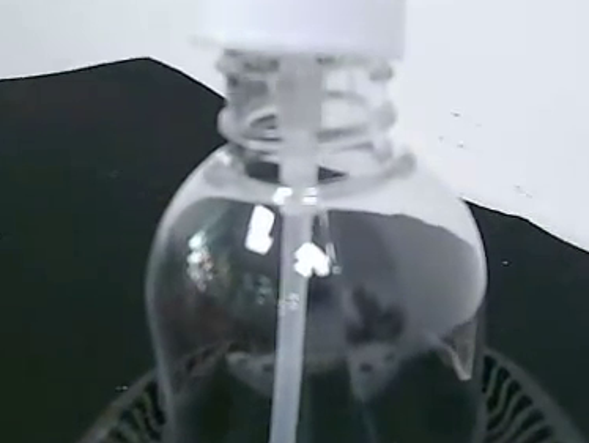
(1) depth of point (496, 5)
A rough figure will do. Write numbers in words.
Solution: Thirty-five centimetres
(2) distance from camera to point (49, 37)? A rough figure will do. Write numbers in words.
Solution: Fifty-seven centimetres
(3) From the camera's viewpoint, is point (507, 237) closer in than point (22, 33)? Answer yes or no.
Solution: Yes
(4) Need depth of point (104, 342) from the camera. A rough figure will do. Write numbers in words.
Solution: Twenty centimetres
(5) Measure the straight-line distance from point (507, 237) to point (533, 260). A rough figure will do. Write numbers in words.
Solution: Two centimetres
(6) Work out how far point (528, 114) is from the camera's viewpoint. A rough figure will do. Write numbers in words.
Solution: Thirty-five centimetres
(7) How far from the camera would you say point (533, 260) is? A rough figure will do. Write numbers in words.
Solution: Twenty-nine centimetres
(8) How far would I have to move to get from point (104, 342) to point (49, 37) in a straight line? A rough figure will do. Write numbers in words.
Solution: Forty-two centimetres
